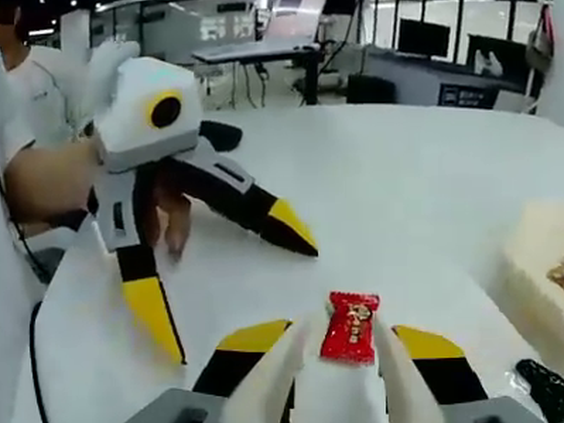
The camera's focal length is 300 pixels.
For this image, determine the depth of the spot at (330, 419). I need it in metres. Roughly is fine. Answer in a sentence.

The z-distance from the camera to the spot at (330, 419) is 0.12 metres.

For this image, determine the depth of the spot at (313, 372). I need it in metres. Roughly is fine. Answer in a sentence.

The z-distance from the camera to the spot at (313, 372) is 0.15 metres.

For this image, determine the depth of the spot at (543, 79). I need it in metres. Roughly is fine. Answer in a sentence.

The z-distance from the camera to the spot at (543, 79) is 1.58 metres.

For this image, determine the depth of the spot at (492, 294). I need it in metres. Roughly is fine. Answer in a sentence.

The z-distance from the camera to the spot at (492, 294) is 0.17 metres.

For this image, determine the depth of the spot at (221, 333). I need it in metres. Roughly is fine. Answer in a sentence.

The z-distance from the camera to the spot at (221, 333) is 0.17 metres.

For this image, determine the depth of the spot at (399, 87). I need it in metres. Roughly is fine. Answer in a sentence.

The z-distance from the camera to the spot at (399, 87) is 2.35 metres.

